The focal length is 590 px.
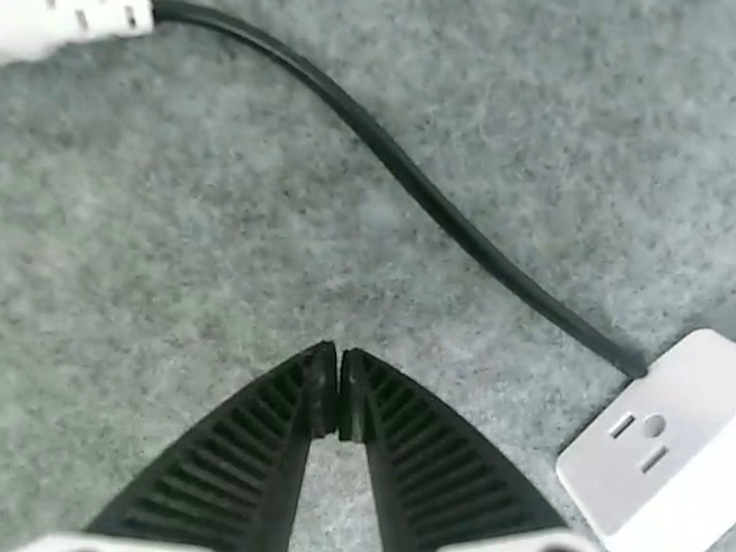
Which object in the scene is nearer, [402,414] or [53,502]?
[402,414]

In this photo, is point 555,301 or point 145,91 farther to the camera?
point 555,301

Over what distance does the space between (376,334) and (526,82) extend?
0.061 metres

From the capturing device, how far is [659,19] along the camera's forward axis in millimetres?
116

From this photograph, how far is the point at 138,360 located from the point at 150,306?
0.012 m

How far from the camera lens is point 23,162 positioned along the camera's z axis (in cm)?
11.2

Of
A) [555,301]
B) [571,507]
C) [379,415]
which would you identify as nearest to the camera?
[379,415]

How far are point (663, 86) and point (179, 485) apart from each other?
116 millimetres

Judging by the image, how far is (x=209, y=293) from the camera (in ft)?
0.406

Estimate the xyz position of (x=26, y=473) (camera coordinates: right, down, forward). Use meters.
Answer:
(-0.074, 0.043, 0.132)

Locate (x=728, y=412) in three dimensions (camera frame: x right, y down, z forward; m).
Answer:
(0.072, 0.027, 0.116)

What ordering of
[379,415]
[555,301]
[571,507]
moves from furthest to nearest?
[571,507] → [555,301] → [379,415]

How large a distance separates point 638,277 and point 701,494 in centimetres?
4.6

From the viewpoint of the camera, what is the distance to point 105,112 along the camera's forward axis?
0.111 m

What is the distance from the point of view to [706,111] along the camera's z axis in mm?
122

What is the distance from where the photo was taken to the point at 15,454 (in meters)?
0.130

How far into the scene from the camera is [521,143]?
12.1 centimetres

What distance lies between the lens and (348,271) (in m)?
0.125

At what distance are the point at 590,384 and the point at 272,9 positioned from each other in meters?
0.108

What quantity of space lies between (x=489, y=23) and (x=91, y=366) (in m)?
0.106

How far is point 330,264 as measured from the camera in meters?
0.125

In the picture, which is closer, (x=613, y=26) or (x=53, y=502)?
(x=613, y=26)

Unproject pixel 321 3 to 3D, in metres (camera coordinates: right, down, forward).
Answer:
(-0.009, -0.050, 0.108)
